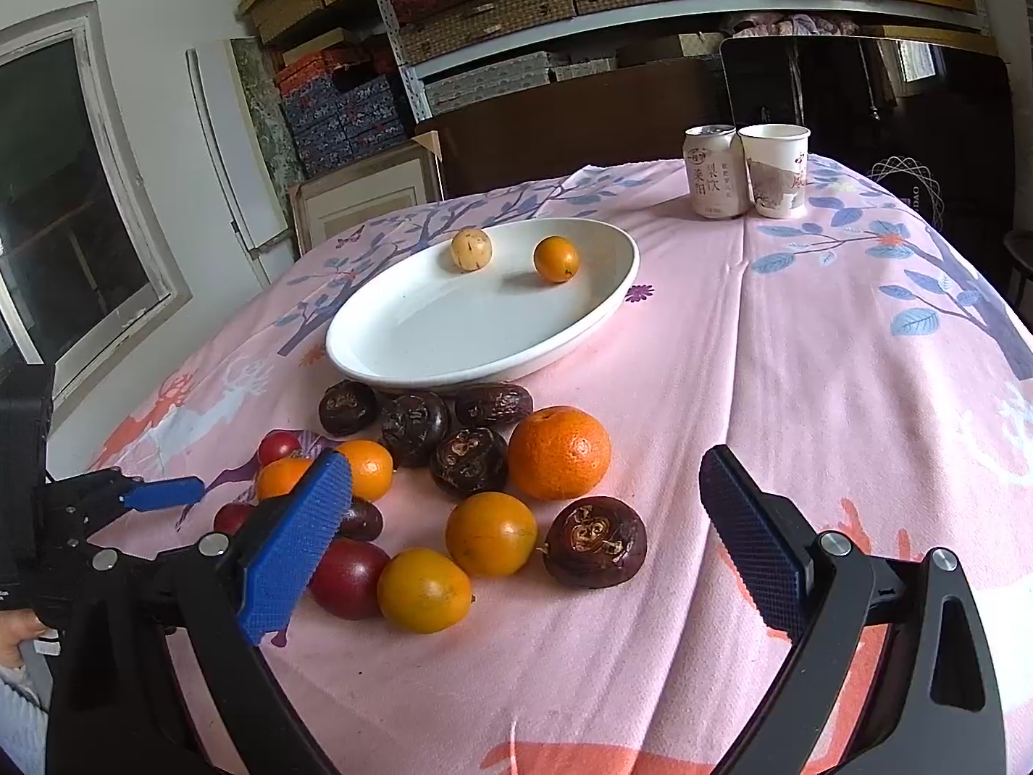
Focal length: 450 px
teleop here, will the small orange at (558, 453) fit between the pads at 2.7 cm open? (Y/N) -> N
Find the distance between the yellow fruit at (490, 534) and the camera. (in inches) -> That's 6.3 in.
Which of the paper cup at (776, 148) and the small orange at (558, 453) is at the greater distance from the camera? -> The paper cup is more distant.
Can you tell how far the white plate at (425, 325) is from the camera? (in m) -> It's about 0.374 m away.
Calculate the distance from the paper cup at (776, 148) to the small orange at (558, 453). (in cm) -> roughly 34.1 cm
